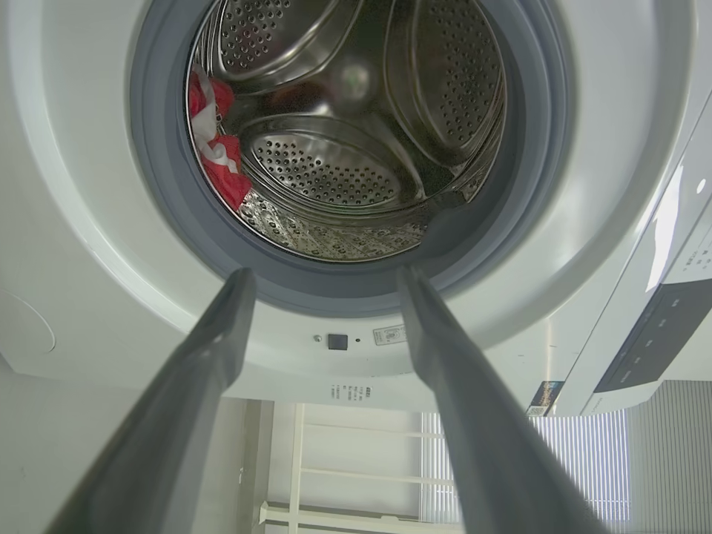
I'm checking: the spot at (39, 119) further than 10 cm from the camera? Yes
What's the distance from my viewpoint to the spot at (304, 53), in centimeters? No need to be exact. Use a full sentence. The estimated depth of the spot at (304, 53) from the camera is 59 cm.
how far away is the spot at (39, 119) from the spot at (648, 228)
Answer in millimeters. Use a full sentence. The distance separating the spot at (648, 228) and the spot at (39, 119) is roughly 504 mm.
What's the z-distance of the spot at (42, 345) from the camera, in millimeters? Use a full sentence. The distance from the camera to the spot at (42, 345) is 423 mm.
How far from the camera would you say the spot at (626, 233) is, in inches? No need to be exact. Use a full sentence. Along the camera's viewing axis, the spot at (626, 233) is 12 in out.
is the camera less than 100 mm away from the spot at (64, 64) No
